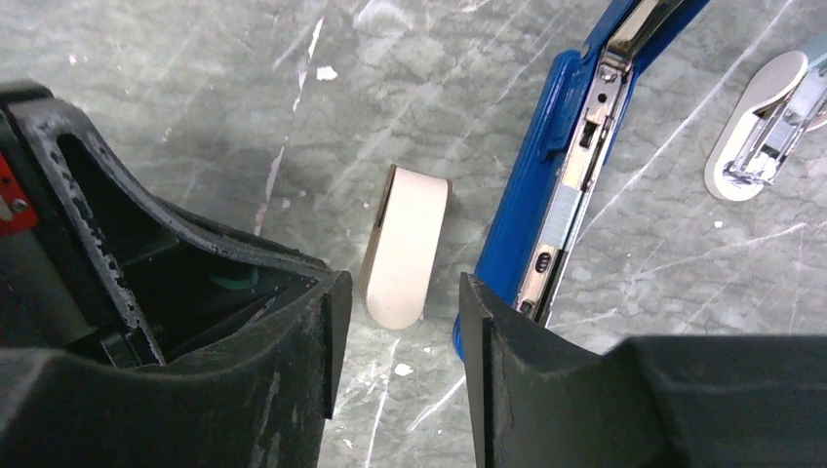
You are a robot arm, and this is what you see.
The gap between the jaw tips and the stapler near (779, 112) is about 0.182 m.
